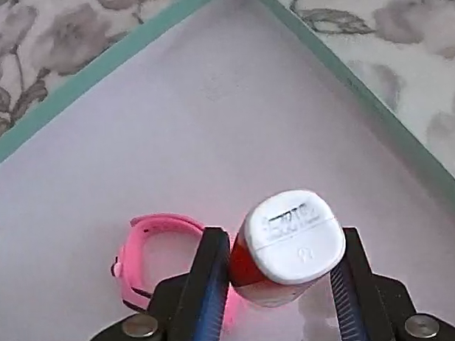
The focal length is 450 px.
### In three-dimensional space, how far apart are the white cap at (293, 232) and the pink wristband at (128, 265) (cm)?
about 13.4 cm

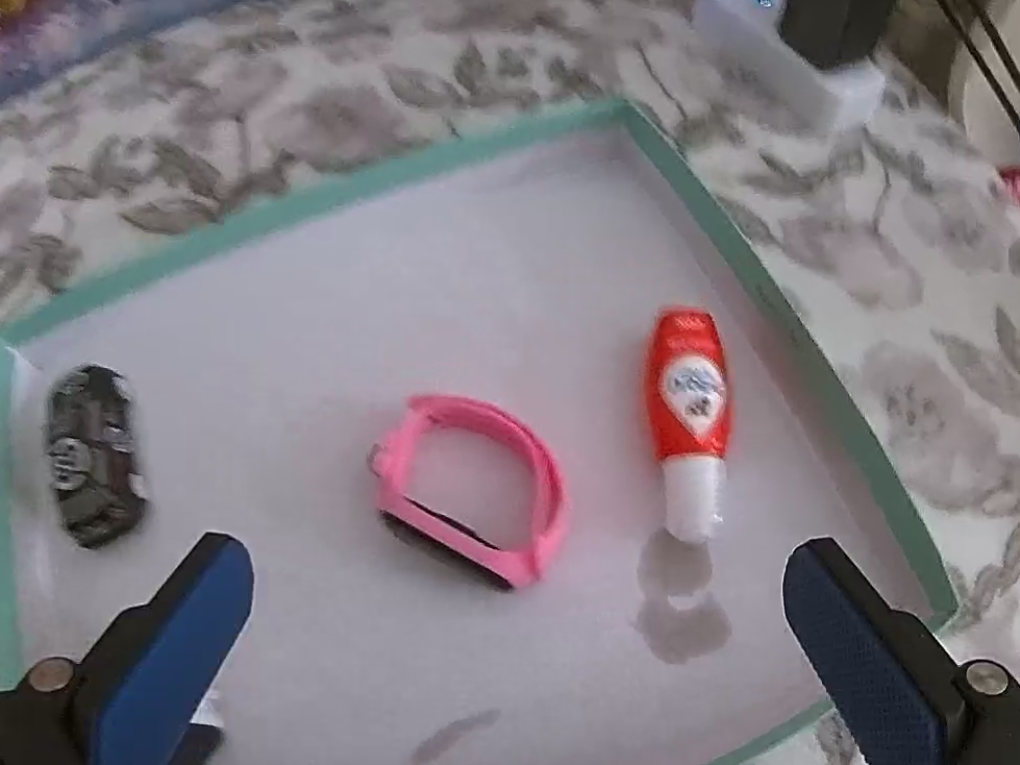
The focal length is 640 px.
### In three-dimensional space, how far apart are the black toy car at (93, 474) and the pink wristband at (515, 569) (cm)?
about 14.3 cm

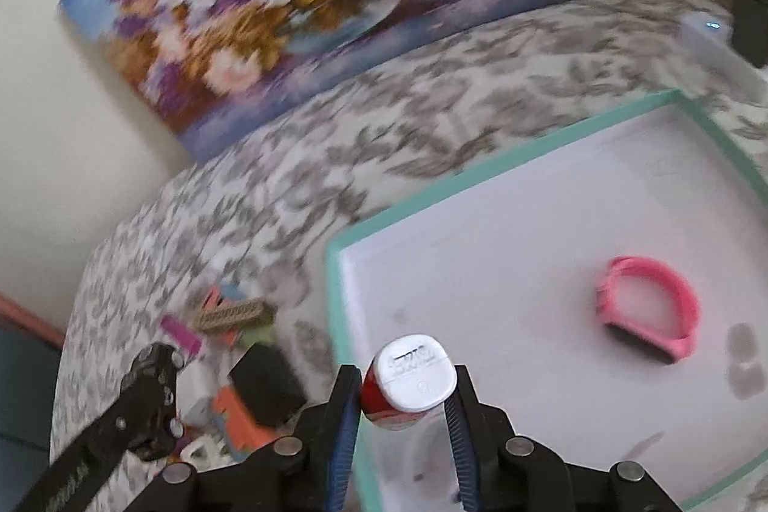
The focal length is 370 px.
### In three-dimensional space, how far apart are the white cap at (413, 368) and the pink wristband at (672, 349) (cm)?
about 14.4 cm

